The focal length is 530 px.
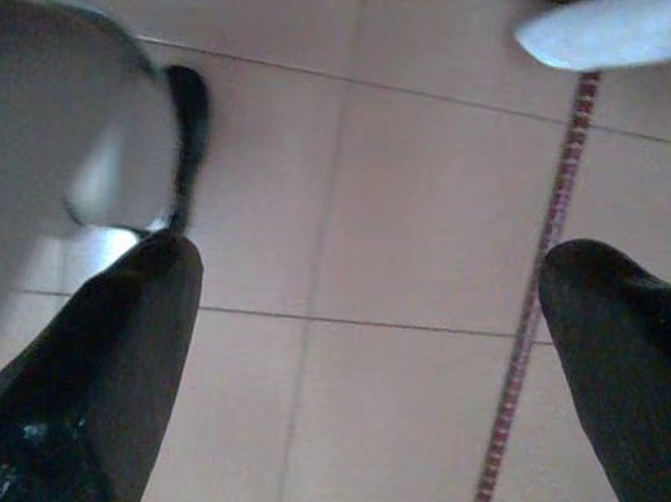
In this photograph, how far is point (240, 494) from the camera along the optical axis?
71.0 centimetres

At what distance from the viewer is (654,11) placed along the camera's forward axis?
37.7 centimetres

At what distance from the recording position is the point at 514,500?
0.820 m

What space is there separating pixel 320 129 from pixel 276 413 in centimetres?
36.6

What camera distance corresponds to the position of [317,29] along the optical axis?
0.567 metres

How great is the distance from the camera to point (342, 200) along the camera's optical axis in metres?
0.630

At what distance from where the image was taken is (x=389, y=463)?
0.750 m

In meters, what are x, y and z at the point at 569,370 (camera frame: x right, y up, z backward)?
(0.040, -0.021, -0.092)

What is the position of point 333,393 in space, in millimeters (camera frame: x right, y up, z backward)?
(-4, -186, -700)

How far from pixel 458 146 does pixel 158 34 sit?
0.365m

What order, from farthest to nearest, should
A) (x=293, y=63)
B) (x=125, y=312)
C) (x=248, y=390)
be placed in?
(x=248, y=390), (x=293, y=63), (x=125, y=312)

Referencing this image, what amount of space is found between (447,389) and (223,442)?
1.006 ft

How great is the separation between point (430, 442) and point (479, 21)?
21.98 inches

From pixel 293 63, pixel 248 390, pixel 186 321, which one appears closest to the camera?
pixel 186 321

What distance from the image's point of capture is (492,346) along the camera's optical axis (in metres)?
0.733

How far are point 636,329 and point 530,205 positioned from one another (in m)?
0.653

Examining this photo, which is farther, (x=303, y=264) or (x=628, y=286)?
(x=303, y=264)

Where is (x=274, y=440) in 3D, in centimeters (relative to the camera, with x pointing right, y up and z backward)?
(-8.1, -24.7, -69.9)

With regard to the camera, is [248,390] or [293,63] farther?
[248,390]

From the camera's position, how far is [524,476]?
0.811 meters

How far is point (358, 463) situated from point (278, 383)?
0.172m

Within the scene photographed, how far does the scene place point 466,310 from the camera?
70.9 cm

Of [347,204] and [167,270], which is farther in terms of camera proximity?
[347,204]
